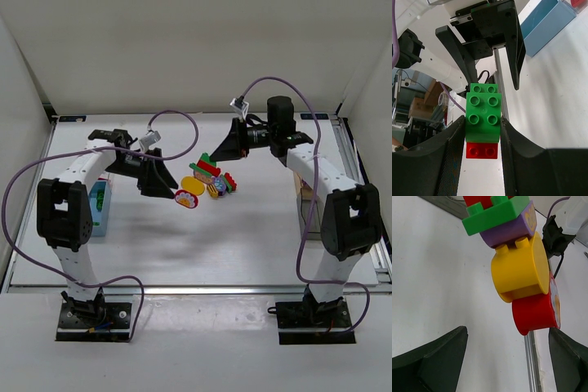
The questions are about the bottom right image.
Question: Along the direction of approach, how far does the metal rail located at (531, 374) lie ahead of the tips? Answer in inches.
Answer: 2.6

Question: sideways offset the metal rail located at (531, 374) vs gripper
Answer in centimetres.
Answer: 4.4 right

